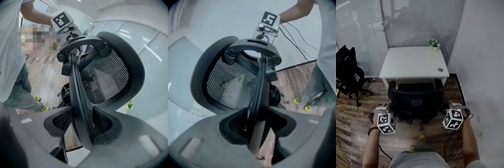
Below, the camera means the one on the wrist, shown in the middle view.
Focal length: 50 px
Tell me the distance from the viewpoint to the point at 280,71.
114.9 centimeters

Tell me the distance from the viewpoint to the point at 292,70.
95.0 centimeters

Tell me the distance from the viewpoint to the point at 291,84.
83.6 centimeters

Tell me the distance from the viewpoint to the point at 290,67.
97.0 centimeters

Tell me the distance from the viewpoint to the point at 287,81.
93.1 centimeters

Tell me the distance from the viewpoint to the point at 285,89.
87.0 centimeters

